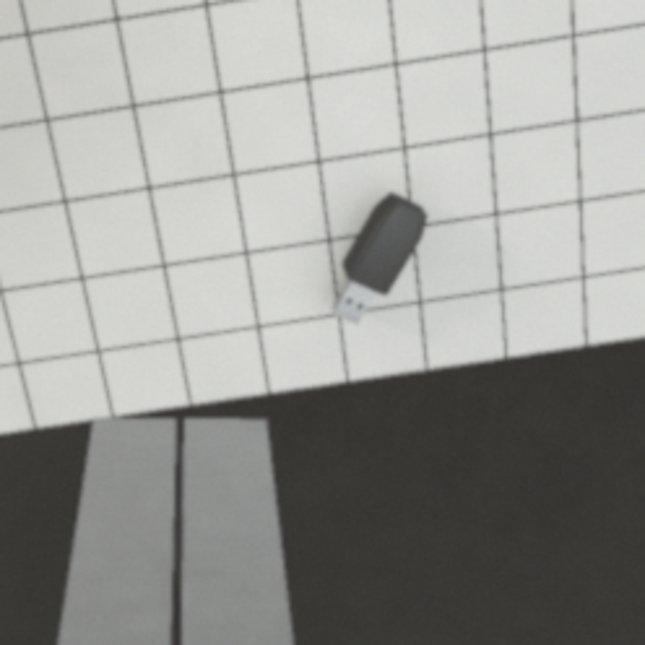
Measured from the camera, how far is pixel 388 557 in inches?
30.00

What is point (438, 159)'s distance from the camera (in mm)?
282

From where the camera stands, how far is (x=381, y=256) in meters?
0.28

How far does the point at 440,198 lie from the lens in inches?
11.32

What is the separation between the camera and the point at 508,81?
0.899 feet

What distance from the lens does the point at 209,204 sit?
11.01 inches

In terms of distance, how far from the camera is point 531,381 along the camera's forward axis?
3.104 feet
